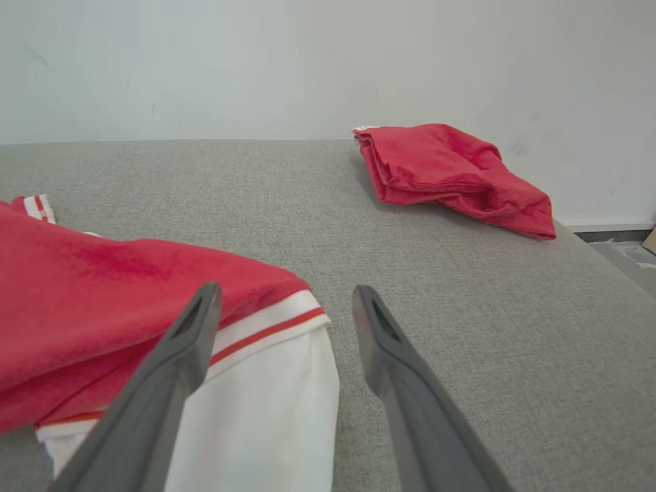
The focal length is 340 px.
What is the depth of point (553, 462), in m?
0.145
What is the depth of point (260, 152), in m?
0.378
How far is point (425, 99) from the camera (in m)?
0.616
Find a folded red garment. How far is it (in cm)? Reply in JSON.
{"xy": [449, 170], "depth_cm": 27.6}
